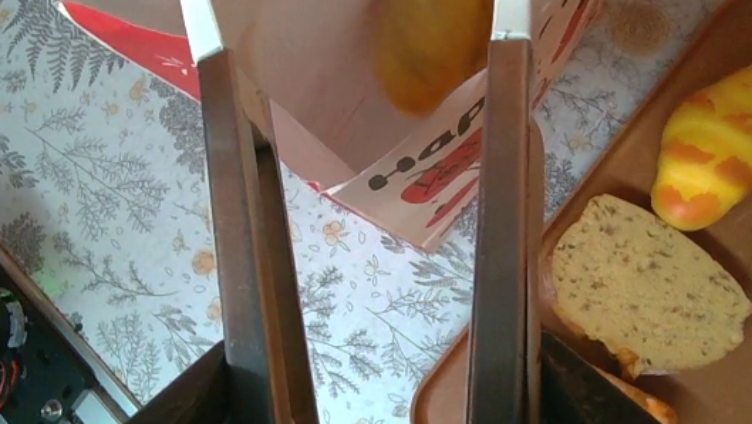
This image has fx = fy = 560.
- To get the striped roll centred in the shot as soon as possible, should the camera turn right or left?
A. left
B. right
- B
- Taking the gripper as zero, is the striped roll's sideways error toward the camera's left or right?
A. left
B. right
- B
